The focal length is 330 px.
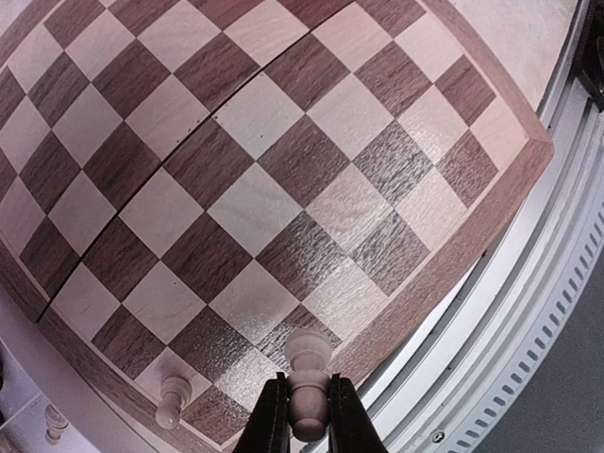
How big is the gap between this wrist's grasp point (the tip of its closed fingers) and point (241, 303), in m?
0.06

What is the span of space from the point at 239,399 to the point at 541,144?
22.4cm

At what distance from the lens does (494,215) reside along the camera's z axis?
161 millimetres

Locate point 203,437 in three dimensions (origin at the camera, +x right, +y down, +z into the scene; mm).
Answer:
(-54, 114, 151)

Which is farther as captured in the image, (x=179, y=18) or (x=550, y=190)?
(x=550, y=190)

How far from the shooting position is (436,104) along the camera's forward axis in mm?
151

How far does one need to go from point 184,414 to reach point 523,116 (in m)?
0.25

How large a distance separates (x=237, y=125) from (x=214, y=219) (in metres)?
0.04

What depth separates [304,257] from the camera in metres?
0.15

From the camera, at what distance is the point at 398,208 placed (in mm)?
153

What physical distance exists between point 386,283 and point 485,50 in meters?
0.14

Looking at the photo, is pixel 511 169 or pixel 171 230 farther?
pixel 511 169

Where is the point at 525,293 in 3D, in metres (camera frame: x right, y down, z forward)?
(0.156, 0.047, 0.196)

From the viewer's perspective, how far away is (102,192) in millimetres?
134

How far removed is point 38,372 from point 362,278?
0.595 feet

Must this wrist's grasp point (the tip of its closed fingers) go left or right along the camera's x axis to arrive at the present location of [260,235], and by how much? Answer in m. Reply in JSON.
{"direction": "left", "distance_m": 0.020}

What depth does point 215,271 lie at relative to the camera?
14.4cm

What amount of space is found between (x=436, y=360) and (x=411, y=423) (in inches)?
1.97

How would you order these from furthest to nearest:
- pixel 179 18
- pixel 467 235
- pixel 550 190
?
1. pixel 550 190
2. pixel 467 235
3. pixel 179 18

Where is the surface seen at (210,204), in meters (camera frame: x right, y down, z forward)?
(-0.040, -0.010, 0.141)

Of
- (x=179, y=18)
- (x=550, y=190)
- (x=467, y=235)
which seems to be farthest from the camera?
(x=550, y=190)

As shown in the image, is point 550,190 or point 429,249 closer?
point 429,249

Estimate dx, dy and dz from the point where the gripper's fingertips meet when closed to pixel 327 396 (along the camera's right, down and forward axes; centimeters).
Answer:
(0.6, -0.4, -1.0)

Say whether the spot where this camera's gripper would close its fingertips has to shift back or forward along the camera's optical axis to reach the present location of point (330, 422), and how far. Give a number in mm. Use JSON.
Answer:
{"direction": "back", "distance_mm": 18}

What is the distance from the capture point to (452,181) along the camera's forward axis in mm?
155

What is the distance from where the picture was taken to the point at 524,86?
0.19 meters

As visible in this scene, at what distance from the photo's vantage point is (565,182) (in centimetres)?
19.6
